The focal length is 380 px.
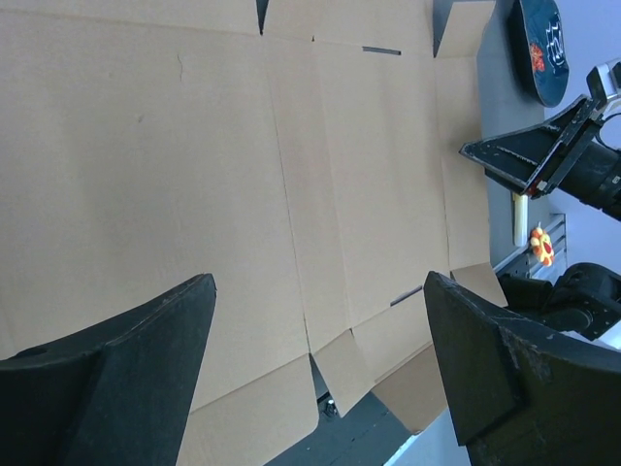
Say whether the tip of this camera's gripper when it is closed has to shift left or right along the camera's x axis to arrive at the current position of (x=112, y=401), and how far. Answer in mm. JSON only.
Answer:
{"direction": "left", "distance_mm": 43}

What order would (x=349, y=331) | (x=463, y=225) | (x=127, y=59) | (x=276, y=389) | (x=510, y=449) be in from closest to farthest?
(x=510, y=449) → (x=127, y=59) → (x=276, y=389) → (x=349, y=331) → (x=463, y=225)

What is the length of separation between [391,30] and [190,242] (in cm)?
29.3

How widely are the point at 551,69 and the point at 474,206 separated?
0.309m

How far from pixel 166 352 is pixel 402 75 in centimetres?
37.4

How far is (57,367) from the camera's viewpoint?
62 millimetres

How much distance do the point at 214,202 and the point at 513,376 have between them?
0.724 feet

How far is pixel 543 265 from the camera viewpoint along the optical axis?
2.203 ft

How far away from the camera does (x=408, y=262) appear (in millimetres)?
412

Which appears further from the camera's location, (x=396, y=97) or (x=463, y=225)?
(x=463, y=225)

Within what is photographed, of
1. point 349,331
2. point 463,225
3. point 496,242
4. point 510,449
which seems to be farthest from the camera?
point 496,242

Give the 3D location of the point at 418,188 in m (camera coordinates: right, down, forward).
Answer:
(0.115, -0.050, 0.421)

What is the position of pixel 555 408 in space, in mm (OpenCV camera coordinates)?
(42, 31, 66)

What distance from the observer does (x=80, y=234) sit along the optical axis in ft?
0.693

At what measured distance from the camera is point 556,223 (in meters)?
0.722

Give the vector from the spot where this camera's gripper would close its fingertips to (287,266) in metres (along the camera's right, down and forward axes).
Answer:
(-0.023, 0.007, 0.157)

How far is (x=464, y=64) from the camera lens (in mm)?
474

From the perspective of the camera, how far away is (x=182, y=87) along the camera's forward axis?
9.64 inches

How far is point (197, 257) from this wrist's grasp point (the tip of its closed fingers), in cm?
13.5

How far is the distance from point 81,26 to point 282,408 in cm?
29.4

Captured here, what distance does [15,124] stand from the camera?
190mm

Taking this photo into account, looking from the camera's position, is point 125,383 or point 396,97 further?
point 396,97

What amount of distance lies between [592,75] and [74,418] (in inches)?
18.82

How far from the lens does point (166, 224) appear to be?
242 millimetres

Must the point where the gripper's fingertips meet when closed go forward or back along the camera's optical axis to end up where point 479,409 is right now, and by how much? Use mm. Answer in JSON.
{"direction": "back", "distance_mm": 51}

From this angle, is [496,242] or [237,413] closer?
[237,413]

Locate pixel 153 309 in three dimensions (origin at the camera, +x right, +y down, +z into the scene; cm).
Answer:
(-4.5, 2.1, 10.5)
